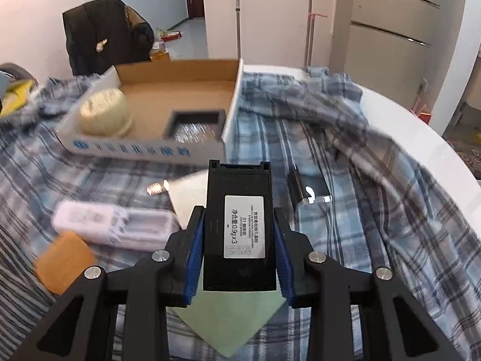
direction to move the small black box near (x=239, y=253) to reach the plaid cloth near (x=388, y=214), left or right: right
Compared with the small black box near (x=239, y=253), the plaid cloth near (x=388, y=214) is, in distance from the camera, farther.
